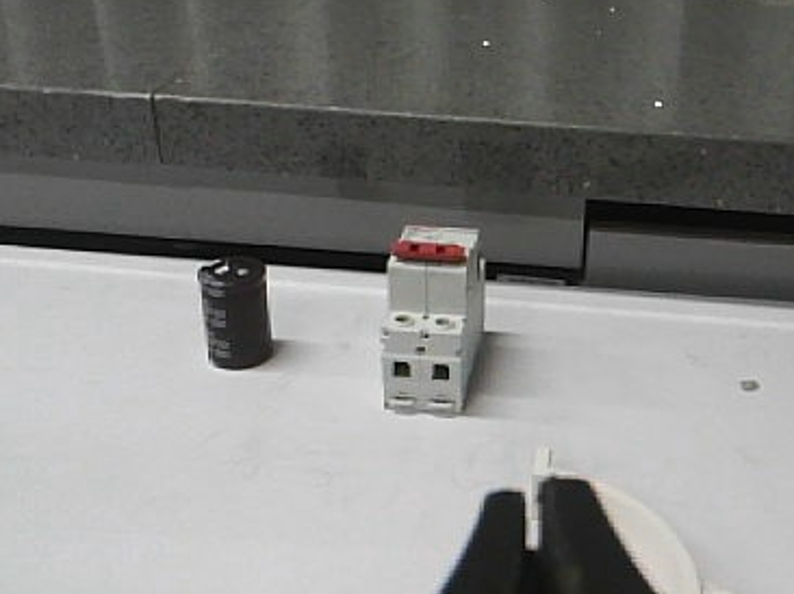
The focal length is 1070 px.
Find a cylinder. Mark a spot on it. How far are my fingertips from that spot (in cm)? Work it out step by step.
Where the fingertips would meet: pixel (558, 569), depth ≈ 11.7 cm
Cylinder: pixel (231, 280), depth ≈ 49.2 cm
Ahead = object depth - fingertip depth = 49.2 - 11.7 = 37.5 cm
Right of the fingertips ≈ -14.1 cm
Down from the fingertips ≈ -3.0 cm
Total distance = √(ahead² + right² + down²) = √(37.5² + (-14.1)² + (-3.0)²) = 40.2 cm
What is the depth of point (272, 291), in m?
0.58
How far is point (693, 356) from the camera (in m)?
0.54
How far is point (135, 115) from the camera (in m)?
0.58
